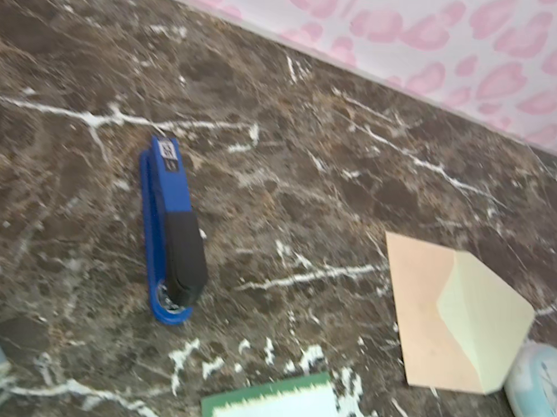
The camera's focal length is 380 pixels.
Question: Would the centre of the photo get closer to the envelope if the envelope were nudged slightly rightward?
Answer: no

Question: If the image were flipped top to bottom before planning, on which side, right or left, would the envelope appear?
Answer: right

